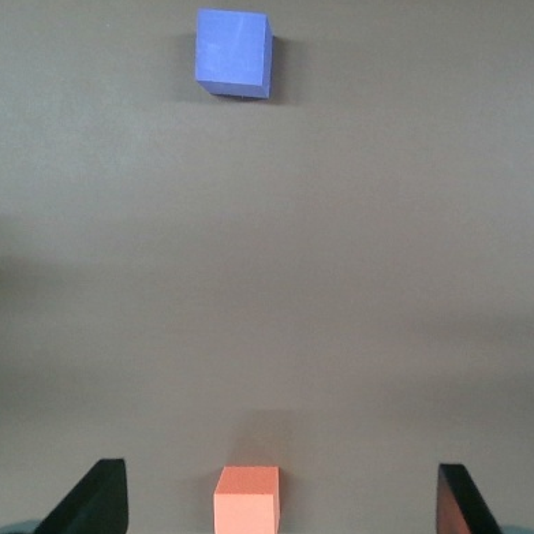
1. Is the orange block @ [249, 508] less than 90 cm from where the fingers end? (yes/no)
yes
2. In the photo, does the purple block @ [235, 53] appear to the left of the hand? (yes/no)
yes
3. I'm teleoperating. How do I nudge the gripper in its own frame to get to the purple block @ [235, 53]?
left: 6.2 cm, up: 22.3 cm and forward: 32.7 cm
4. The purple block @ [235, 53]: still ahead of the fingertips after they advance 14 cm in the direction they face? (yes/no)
yes
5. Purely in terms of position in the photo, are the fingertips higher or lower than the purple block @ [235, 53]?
lower
